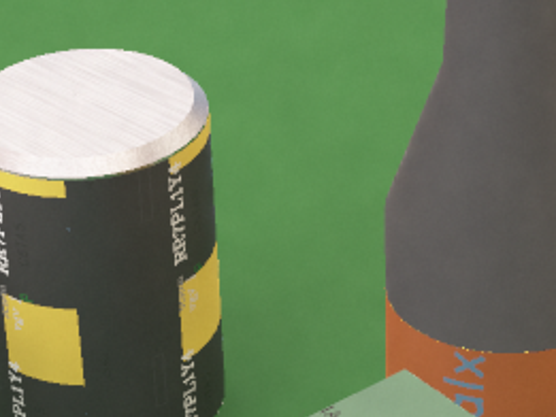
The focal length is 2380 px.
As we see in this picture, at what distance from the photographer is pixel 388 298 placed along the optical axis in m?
0.59

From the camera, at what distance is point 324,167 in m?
0.88

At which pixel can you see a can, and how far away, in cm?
(94,254), 68.1 cm

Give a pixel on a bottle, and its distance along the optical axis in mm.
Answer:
[514, 175], 555 mm

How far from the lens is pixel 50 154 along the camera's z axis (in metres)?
0.67

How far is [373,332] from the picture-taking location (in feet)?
2.57

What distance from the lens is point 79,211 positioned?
673mm

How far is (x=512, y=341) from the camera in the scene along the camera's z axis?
570mm

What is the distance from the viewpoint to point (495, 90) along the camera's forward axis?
0.55 metres

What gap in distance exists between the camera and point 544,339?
1.871 feet
